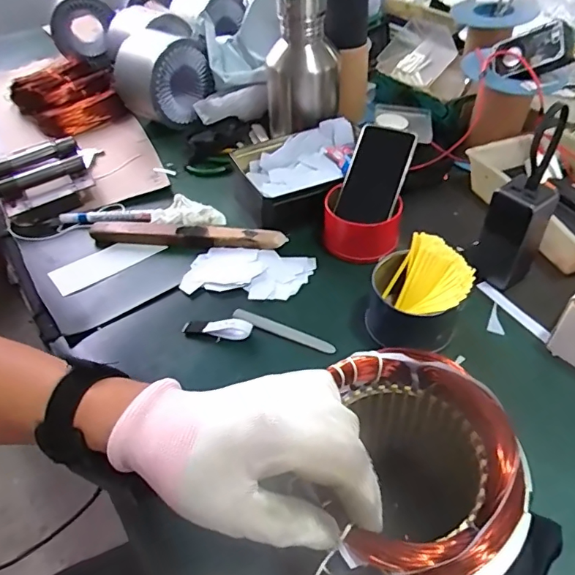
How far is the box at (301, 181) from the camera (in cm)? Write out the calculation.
Edge pixels: (232, 181), (355, 141)
True size across the view ≈ 19.5 cm
Size in pixels = √((355 - 232)² + (181 - 141)²) = 129 px
Focal length ≈ 480 px
Depth = focal length · true size / size in pixels = 480 · 19.5 / 129 = 72.6 cm
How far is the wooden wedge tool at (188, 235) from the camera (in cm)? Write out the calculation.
Edge pixels: (89, 230), (288, 240)
True size across the view ≈ 28.2 cm
Size in pixels = √((288 - 89)² + (240 - 230)²) = 199 px
Depth = focal length · true size / size in pixels = 480 · 28.2 / 199 = 68.0 cm
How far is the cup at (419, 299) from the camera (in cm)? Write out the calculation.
Edge pixels: (419, 231), (419, 350)
True size across the view ≈ 13.3 cm
Size in pixels = 350 - 231 = 119 px
Depth = focal length · true size / size in pixels = 480 · 13.3 / 119 = 53.6 cm
